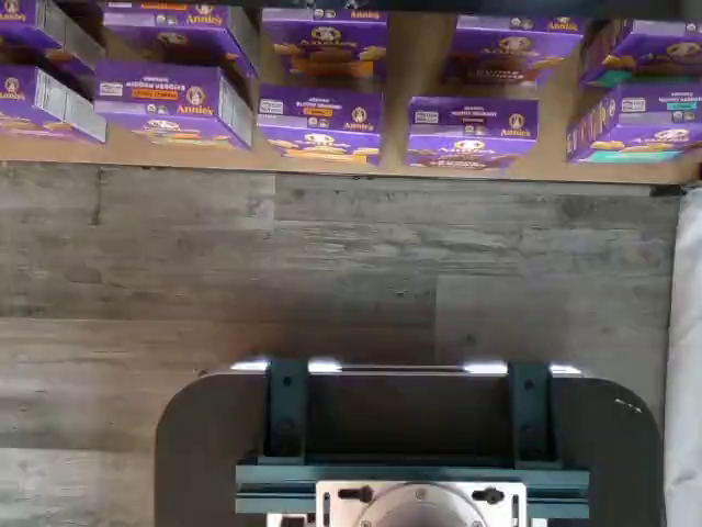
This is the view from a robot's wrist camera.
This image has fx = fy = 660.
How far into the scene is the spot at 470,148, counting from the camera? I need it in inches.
30.1 in.
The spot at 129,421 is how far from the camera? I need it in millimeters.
1006 mm.
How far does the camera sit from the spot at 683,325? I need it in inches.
37.5 in.
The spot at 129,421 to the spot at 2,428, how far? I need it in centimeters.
19.8 cm.
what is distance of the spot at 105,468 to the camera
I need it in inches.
39.7 in.
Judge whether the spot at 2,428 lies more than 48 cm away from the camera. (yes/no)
Yes.
